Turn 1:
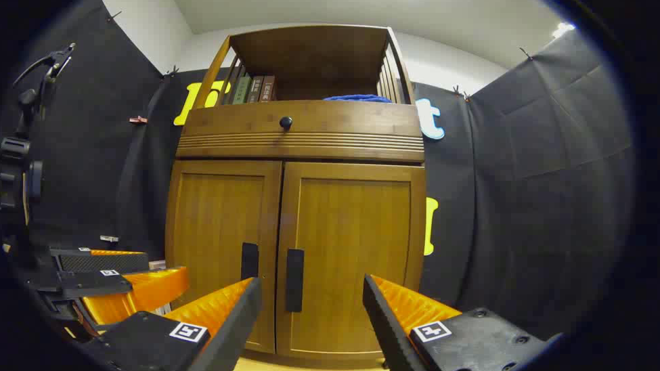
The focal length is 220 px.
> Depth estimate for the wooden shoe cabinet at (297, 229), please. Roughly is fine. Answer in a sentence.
The distance between the lens and the wooden shoe cabinet at (297, 229) is 390 mm.
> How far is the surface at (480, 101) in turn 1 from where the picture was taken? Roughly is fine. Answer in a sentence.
The distance from the camera to the surface at (480, 101) in turn 1 is 999 mm.
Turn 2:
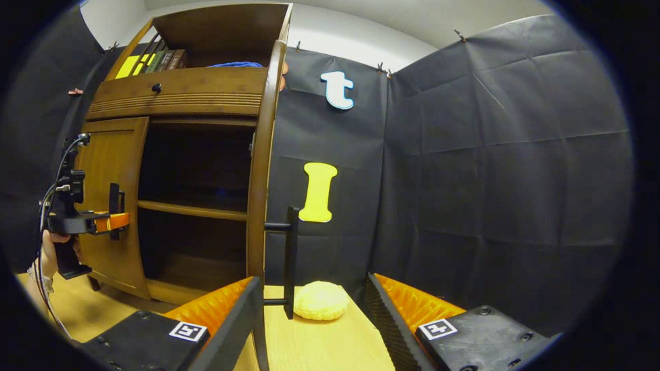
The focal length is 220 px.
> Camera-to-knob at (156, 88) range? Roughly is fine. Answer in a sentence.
The depth of the knob at (156, 88) is 346 mm.
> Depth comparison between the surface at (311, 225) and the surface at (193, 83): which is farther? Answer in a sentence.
Out of the surface at (311, 225) and the surface at (193, 83), the one further from the camera is the surface at (311, 225).
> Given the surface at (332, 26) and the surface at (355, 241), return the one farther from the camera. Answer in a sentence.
Measured from the camera, the farther of the surface at (332, 26) and the surface at (355, 241) is the surface at (332, 26).
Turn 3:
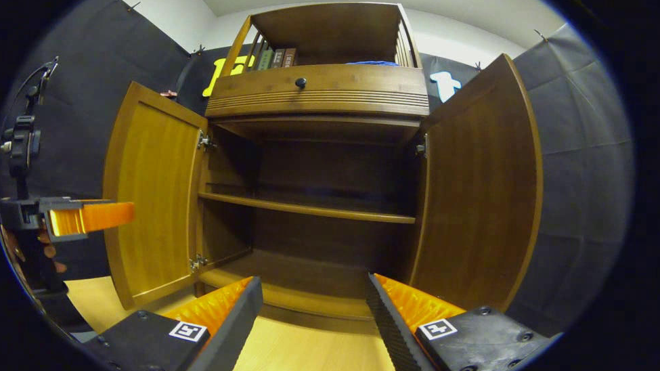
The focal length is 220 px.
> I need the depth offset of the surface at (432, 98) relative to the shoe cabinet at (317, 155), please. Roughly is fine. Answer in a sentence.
The camera's distance to the surface at (432, 98) is greater than its distance to the shoe cabinet at (317, 155) by 159 mm.
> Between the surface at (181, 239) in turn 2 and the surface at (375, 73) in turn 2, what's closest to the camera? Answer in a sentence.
From the camera's viewpoint, the closer of the surface at (181, 239) in turn 2 and the surface at (375, 73) in turn 2 is the surface at (181, 239) in turn 2.
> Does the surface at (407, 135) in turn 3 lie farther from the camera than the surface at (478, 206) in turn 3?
yes
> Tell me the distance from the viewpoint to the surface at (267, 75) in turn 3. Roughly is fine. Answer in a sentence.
The depth at the surface at (267, 75) in turn 3 is 486 mm.
